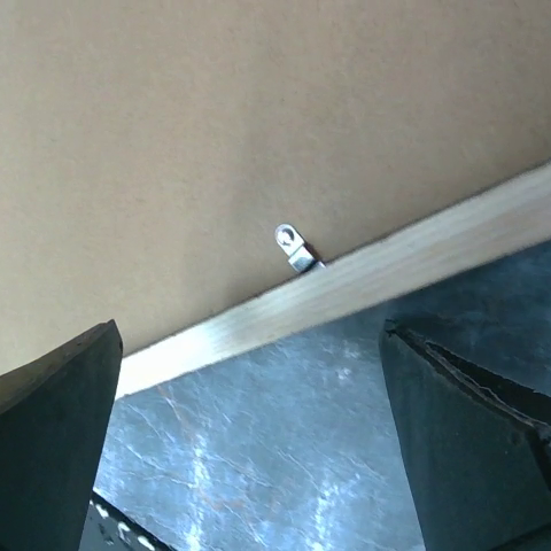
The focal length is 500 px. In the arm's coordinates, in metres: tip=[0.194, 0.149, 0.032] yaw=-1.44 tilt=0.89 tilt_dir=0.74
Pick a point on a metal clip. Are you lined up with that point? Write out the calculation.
Metal clip: at (302, 258)
Where the gripper would land if it went straight down: (284, 318)
Offset right in the picture ≈ 0.005 m
Offset up in the picture ≈ 0.020 m
Picture right, in the arm's axes = (cos(yaw), sin(yaw)) = (cos(-1.44), sin(-1.44)) = (0.130, -0.991)
Picture up, in the arm's axes = (-sin(yaw), cos(yaw)) = (0.991, 0.130)
Move = offset right × picture right + offset up × picture up = 0.005 × (0.130, -0.991) + 0.020 × (0.991, 0.130) = (0.020, -0.002) m
Goal = tip + move = (0.194, 0.149) + (0.020, -0.002) = (0.214, 0.147) m
Length of the move = √(0.020² + (-0.002)²) = 0.02010 m
Lined up (within 0.02 m)? 0.02010 ≥ 0.02, so no
